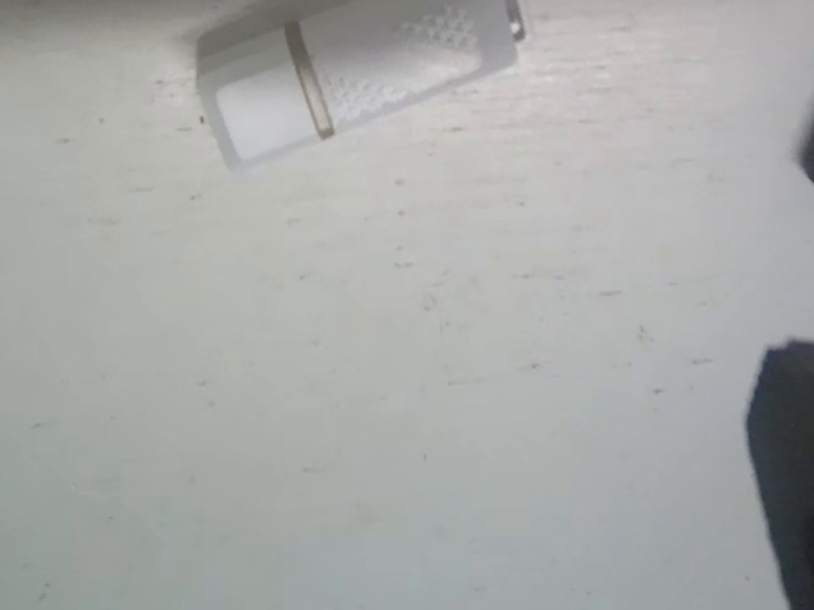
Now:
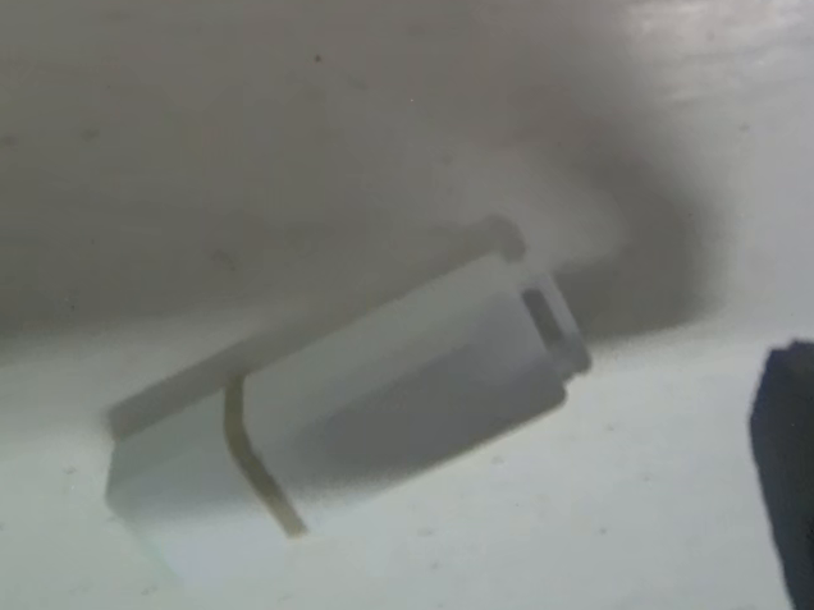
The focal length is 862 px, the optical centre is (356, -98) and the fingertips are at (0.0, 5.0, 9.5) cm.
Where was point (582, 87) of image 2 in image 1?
out of view
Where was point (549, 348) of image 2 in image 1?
[512, 25]
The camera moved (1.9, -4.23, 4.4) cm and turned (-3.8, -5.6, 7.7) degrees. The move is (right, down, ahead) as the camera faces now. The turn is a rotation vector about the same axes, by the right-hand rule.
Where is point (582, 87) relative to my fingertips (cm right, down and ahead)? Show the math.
Same point in image 1: out of view, so can't triangulate
Depth by eye ≈ 9.5 cm
Right of the camera = (x - centre x) * depth / focal length = (582 - 356) * 9.5 / 862 = 2.5 cm
Down from the camera = (y - centre y) * depth / focal length = (87 - (-98)) * 9.5 / 862 = 2.0 cm
Offset = (right, down, depth) - fingertips = (2.5, 2.0, 9.5) - (0.0, 5.0, 9.5) = (2.5, -3.0, 0.0) cm
Between the fingers? no
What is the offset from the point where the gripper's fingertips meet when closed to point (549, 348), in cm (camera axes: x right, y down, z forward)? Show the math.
Same point in image 1: (512, 25)
Lens distortion: small
Without the rotation = (512, 25) rotated by (3.8, 5.6, -7.7) degrees = (611, -59)
Parallax in y = -59 - 348 = -407 px
Pixels from centre = -59 - (-98) = 39 px
Depth = (focal length * move down - pixels from centre * move ahead) / parallax = (862 * (-4.23) - 39 * 4.4) / (-407) = (-3646.26 - 171.6) / (-407) = -3817.86 / (-407) = 9.4 cm
Right of the camera ≈ 2.1 cm
Down from the camera ≈ 4.6 cm
Offset = (right, down, depth) - fingertips = (2.1, 4.6, 9.4) - (0.0, 5.0, 9.5) = (2.1, -0.4, -0.1) cm
Between the fingers? maybe
